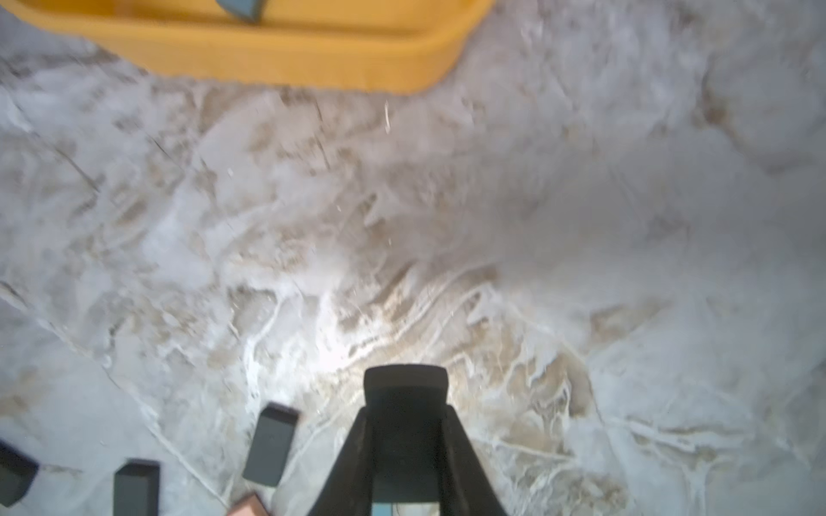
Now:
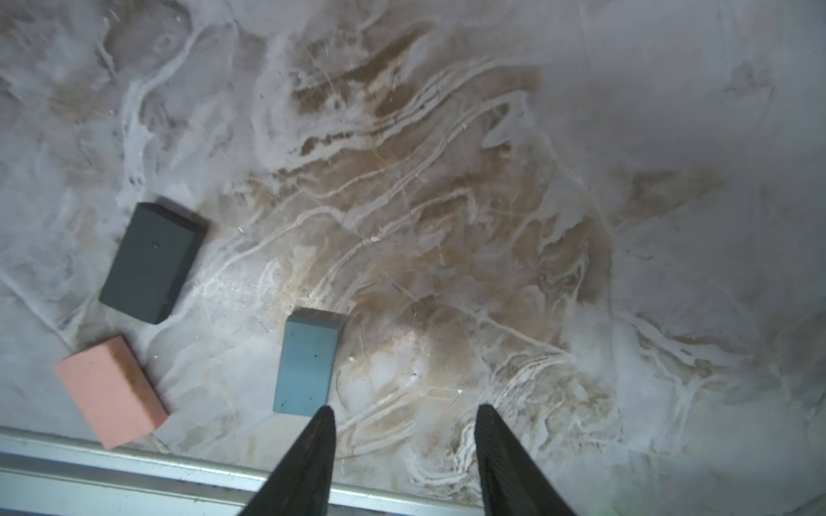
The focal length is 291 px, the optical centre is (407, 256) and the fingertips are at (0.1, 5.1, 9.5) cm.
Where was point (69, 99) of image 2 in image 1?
[216, 357]
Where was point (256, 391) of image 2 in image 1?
out of view
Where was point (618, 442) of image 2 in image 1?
out of view
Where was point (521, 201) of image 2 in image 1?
[505, 353]
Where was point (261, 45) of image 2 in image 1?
[316, 300]
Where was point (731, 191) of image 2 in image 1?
[679, 307]
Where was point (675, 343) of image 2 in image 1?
[670, 436]
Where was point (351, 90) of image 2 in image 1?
[373, 311]
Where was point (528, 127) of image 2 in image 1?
[497, 303]
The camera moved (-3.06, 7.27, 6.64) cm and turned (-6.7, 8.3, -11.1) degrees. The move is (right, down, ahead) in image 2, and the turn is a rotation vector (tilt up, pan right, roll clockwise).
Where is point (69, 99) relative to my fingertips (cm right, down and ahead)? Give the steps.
Same point in image 1: (216, 357)
Lens distortion: small, but non-square pixels can throw off triangulation
Depth by eye ≈ 11.7 cm
Right of the camera ≈ -13.7 cm
Down from the camera ≈ -5.9 cm
Offset = (right, down, depth) − fingertips = (-13.7, -5.9, 11.7) − (0.1, 5.1, 9.5) = (-13.8, -11.0, 2.2) cm
Between the fingers? no
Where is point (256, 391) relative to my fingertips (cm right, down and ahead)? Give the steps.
Same point in image 1: out of view, so can't triangulate
Depth by eye ≈ 14.7 cm
Right of the camera ≈ -7.6 cm
Down from the camera ≈ 6.4 cm
Offset = (right, down, depth) − fingertips = (-7.6, 6.4, 14.7) − (0.1, 5.1, 9.5) = (-7.7, 1.3, 5.2) cm
Between the fingers? no
